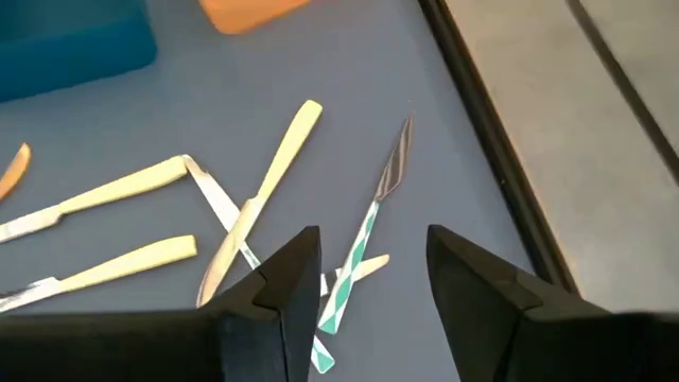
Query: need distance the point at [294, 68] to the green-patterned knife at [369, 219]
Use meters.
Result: 0.180 meters.
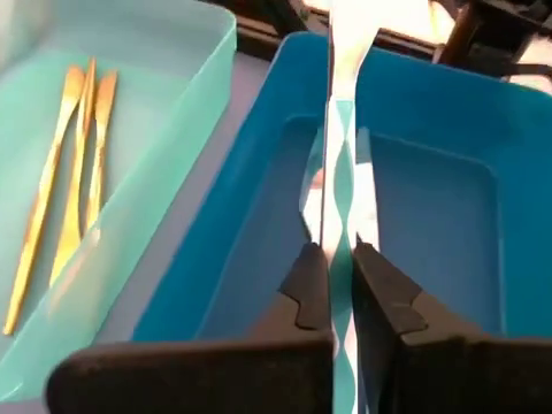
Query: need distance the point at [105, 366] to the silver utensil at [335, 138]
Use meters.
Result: 0.076 meters.
